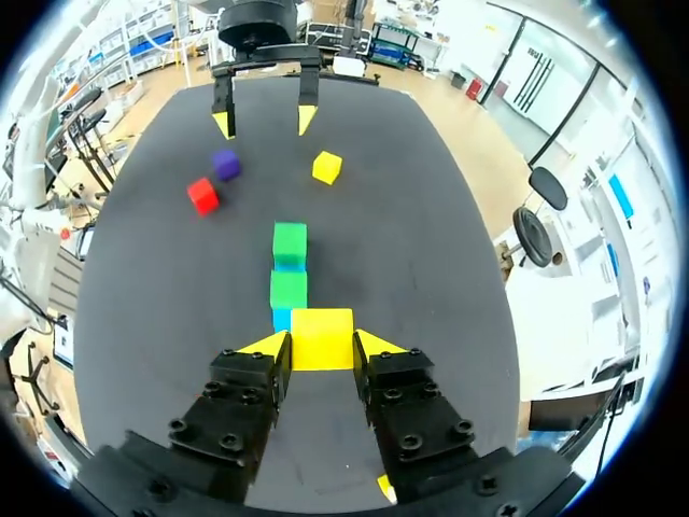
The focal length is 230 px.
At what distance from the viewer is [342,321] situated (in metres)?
0.116

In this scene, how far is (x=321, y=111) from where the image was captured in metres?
0.404

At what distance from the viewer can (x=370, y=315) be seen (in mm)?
244

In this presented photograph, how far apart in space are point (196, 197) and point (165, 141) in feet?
0.747

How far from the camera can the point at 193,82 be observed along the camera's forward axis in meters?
1.848

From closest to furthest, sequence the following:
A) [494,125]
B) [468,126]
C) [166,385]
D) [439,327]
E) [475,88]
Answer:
[166,385] < [439,327] < [468,126] < [494,125] < [475,88]

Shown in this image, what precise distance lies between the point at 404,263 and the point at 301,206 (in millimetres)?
151

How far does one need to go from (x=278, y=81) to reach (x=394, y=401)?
647 millimetres

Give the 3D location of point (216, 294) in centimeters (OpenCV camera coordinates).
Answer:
(-12.5, 4.9, 22.7)

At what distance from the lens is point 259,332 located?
0.716 feet

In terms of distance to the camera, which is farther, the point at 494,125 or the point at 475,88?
the point at 475,88

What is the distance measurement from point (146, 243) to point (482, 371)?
1.602 feet

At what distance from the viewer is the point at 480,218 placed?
344mm

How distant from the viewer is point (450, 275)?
0.924 feet

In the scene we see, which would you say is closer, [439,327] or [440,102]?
[439,327]

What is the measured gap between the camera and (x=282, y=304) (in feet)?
0.582

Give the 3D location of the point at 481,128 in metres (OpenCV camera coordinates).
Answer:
(2.102, -1.689, 2.287)

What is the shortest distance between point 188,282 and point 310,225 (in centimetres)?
16.5

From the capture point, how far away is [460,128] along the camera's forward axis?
2091 millimetres

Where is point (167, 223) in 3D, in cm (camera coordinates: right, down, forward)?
(-22.1, -3.7, 25.2)

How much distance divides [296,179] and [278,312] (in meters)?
0.194

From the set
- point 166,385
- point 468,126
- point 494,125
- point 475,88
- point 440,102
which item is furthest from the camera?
point 475,88

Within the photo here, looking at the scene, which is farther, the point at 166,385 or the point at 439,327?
the point at 439,327
